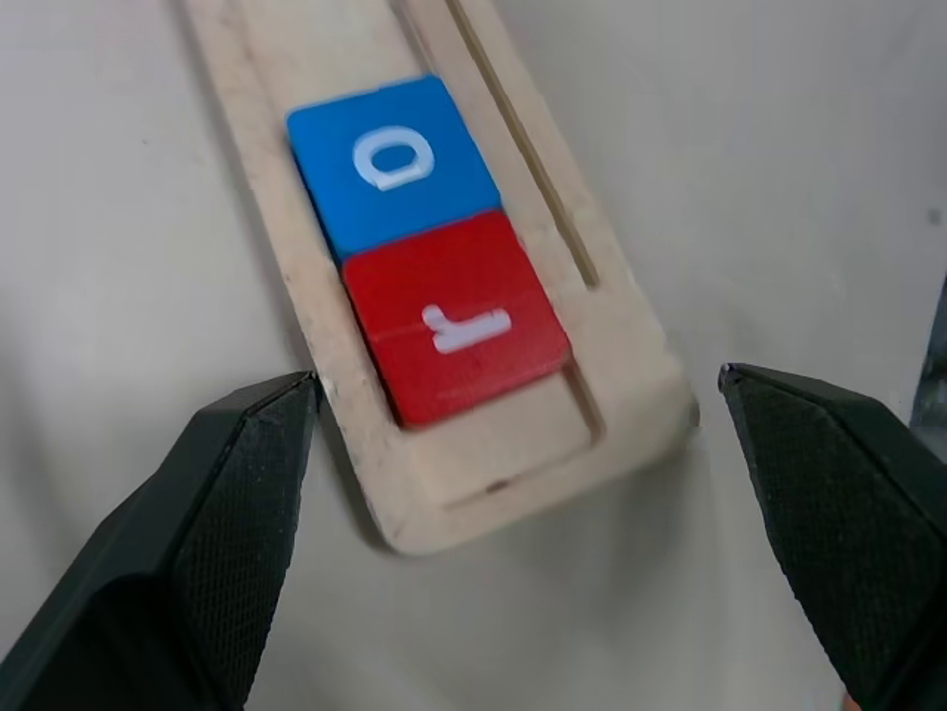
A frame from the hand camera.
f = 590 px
To reach the blue block located at (392, 166), which way would the thin groove need to slide across the image, right or left?
[A] left [B] right

[A]

With respect to the wooden tray located at (455, 480), does the blue block located at (392, 166) appear down or up in the frame?
[A] up [B] down

[A]

To get to the wooden tray located at (455, 480), what vertical direction in the photo does the thin groove need to move in?
[A] down [B] up

[A]

